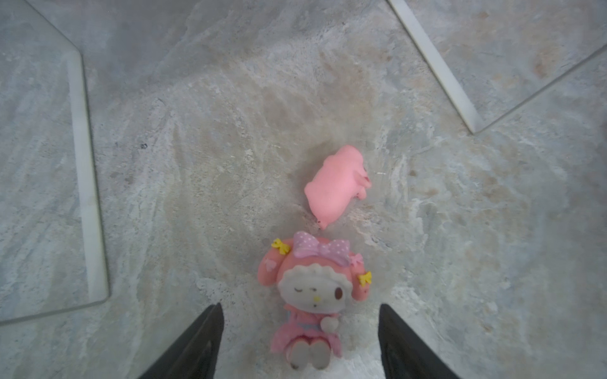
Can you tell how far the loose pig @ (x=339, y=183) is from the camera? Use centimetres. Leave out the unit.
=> 12
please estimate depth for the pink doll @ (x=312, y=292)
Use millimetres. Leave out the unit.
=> 101
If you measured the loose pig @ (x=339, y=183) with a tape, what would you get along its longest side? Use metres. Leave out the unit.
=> 0.04
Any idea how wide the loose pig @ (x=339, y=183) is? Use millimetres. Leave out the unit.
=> 26
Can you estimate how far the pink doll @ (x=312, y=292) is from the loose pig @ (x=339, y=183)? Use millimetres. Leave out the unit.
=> 57
